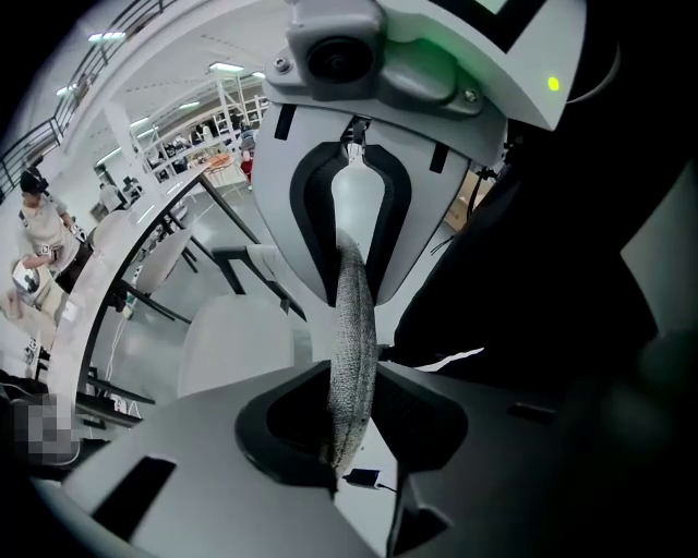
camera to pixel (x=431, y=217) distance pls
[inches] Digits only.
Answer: 3.6
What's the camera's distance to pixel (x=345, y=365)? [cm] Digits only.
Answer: 6.6
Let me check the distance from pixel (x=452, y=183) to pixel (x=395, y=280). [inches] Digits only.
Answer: 2.8
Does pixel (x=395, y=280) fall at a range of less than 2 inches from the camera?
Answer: nope
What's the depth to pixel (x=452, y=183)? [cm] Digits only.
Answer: 7.8
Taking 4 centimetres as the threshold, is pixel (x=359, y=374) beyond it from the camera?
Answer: yep
